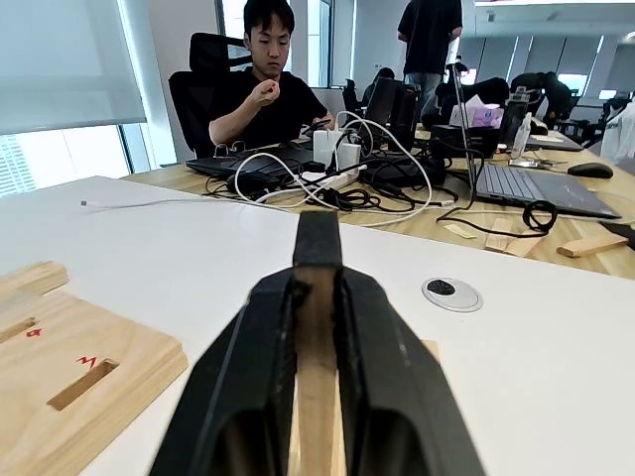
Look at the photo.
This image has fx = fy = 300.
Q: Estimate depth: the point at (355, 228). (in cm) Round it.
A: 41 cm
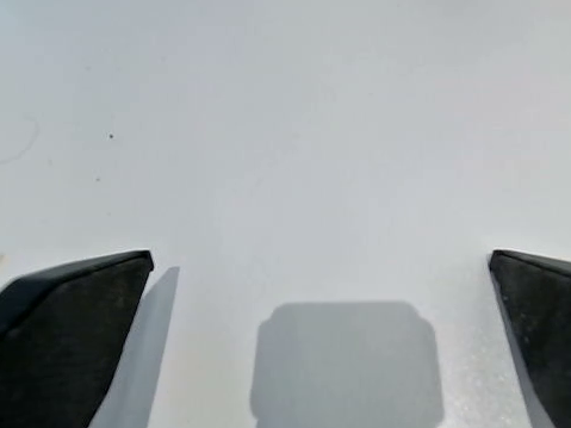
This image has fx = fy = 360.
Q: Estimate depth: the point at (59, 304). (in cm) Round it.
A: 7 cm
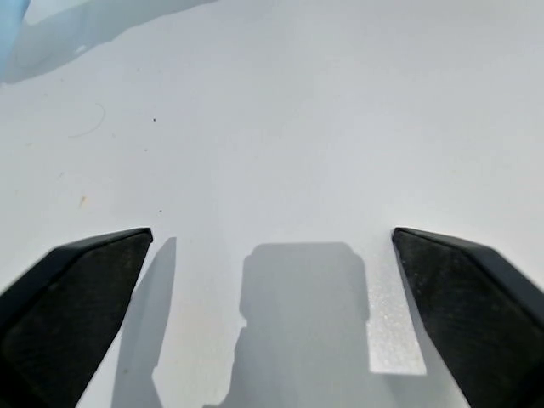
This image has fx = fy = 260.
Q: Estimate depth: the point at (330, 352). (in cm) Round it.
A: 9 cm
